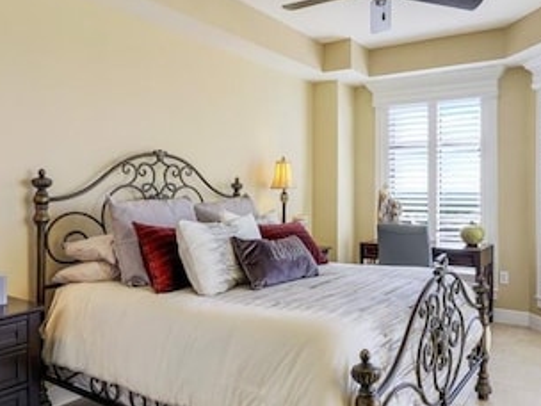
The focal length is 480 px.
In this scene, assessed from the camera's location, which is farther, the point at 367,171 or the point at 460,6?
the point at 367,171

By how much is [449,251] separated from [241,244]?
7.95ft

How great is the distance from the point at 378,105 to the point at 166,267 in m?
3.41

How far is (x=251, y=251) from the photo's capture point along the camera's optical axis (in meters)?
2.75

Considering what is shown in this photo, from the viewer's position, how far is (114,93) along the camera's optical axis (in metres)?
3.37

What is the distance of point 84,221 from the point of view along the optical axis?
10.7 feet

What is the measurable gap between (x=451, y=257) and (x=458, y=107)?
155 cm

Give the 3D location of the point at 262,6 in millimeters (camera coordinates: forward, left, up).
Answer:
(3879, 36, 1586)

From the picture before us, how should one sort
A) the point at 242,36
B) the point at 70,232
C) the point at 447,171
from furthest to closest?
1. the point at 447,171
2. the point at 242,36
3. the point at 70,232

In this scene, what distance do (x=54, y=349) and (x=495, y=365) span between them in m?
2.91

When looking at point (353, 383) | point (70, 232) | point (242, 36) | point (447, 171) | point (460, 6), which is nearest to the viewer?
point (353, 383)

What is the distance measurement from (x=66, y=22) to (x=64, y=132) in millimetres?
674

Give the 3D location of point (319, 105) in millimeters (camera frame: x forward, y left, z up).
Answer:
(5200, -568, 1063)

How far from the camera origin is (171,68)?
3.70m

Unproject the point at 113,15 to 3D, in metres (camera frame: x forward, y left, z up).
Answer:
(3.34, 1.01, 1.25)

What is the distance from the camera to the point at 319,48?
15.6ft

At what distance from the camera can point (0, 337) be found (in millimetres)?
2456

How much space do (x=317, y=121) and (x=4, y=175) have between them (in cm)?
313

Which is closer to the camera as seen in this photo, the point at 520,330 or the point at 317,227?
the point at 520,330

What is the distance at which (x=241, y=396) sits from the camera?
1927 mm

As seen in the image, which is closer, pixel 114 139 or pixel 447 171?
pixel 114 139

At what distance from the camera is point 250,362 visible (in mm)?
1923

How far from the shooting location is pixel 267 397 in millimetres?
1843
